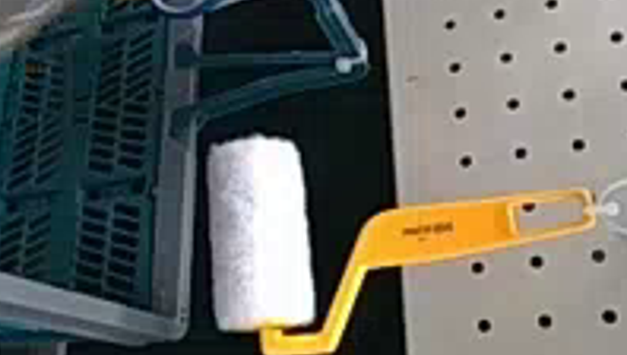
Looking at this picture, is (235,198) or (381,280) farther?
(381,280)

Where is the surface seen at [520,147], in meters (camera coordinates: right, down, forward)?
(0.110, -0.016, 0.369)

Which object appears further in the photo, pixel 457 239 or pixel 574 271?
pixel 574 271

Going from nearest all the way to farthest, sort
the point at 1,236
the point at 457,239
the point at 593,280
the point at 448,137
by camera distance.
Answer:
the point at 457,239
the point at 593,280
the point at 448,137
the point at 1,236

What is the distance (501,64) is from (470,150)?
2.11 inches

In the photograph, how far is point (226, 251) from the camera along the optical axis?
289mm

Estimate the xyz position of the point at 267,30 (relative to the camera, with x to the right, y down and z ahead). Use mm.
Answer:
(-34, -107, 491)

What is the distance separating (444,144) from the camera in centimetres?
38.4

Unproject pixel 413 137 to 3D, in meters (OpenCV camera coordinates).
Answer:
(0.056, -0.023, 0.392)

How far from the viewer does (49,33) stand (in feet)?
1.563

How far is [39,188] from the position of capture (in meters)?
0.434

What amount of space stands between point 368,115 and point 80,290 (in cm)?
20.1

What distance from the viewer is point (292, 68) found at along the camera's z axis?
401 millimetres

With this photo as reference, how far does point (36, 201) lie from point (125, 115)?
79 mm

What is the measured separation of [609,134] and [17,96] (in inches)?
14.85

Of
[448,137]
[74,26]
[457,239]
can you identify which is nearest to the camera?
[457,239]

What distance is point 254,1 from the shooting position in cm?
50.5

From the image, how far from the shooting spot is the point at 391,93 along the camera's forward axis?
0.405 m

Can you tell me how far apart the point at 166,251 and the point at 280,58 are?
0.412ft

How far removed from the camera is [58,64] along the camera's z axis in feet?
1.530

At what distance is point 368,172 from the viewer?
0.416 meters

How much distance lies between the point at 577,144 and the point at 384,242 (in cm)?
13.8

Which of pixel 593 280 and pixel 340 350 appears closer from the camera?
pixel 593 280
